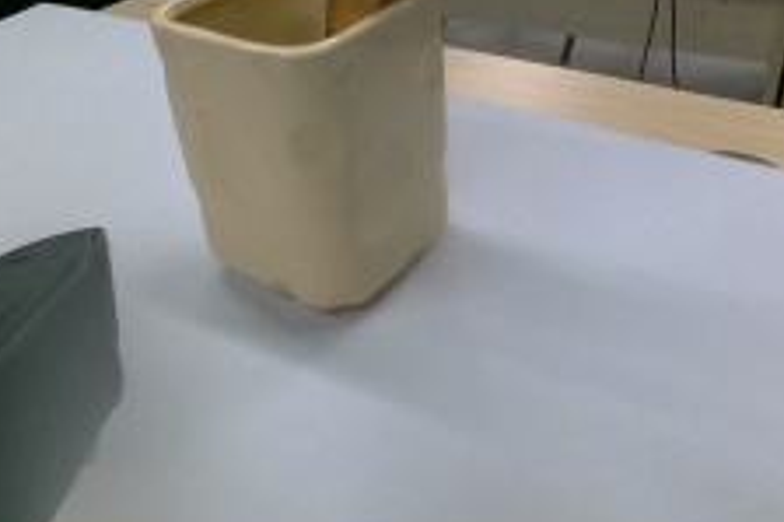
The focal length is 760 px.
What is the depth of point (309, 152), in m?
0.24
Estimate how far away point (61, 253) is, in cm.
8.1
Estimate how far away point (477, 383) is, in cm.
25.4
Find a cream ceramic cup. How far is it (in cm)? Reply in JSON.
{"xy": [309, 110], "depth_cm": 23.2}
